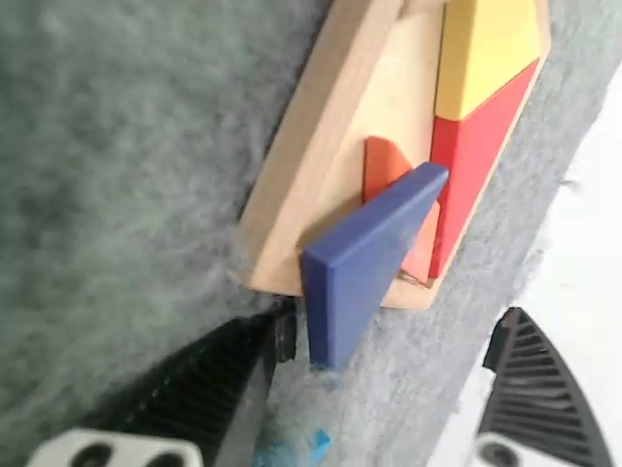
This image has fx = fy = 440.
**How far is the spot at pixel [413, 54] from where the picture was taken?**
About 0.112 m.

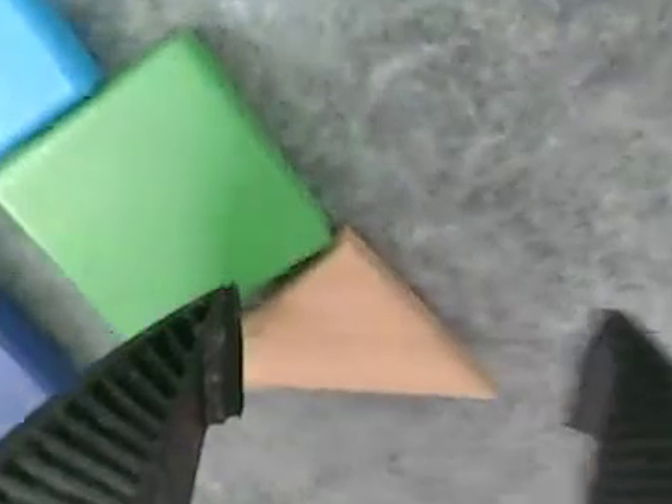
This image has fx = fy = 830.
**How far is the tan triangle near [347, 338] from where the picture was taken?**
About 0.129 m.

